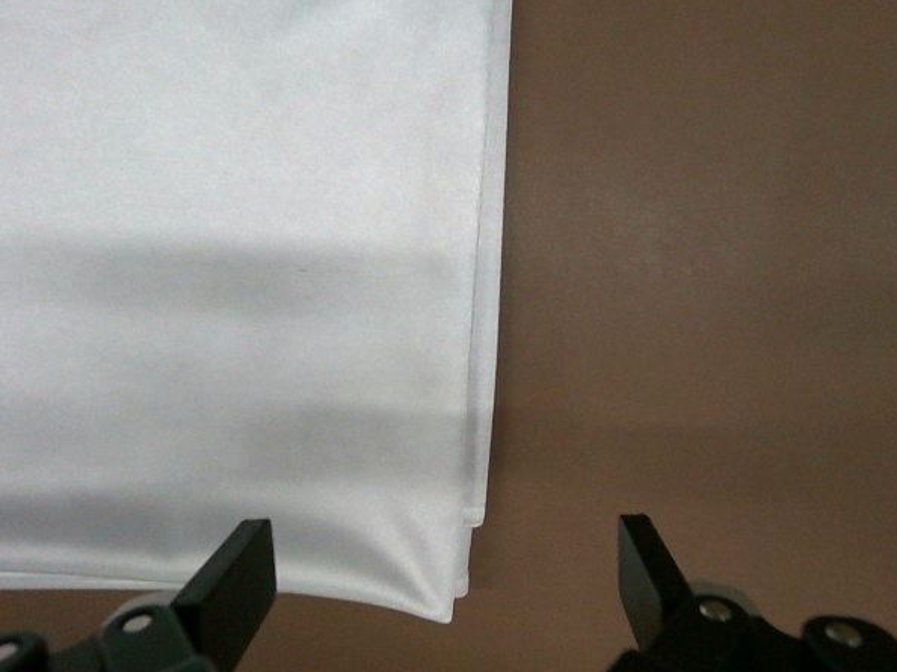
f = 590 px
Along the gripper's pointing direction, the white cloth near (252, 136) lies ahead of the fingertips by 4.6in.
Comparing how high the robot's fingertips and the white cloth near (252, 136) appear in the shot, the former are lower.
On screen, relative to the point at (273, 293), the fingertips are lower.
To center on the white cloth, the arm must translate left.
